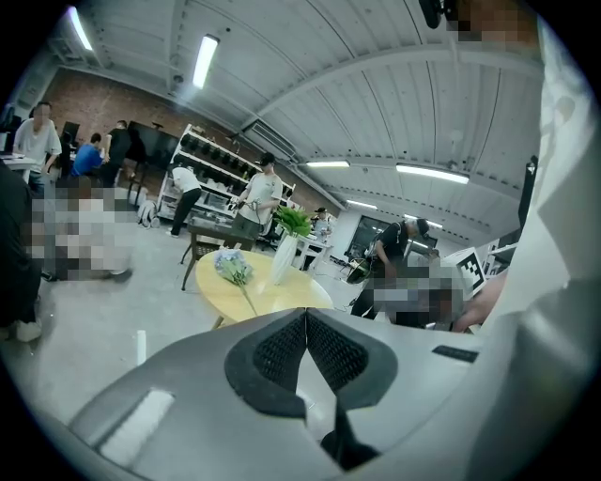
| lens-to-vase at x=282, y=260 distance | 0.55 m. |
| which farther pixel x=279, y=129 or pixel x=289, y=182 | Pixel x=289, y=182. |
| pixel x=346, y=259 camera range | 5.15 m. |
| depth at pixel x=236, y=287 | 0.44 m. |
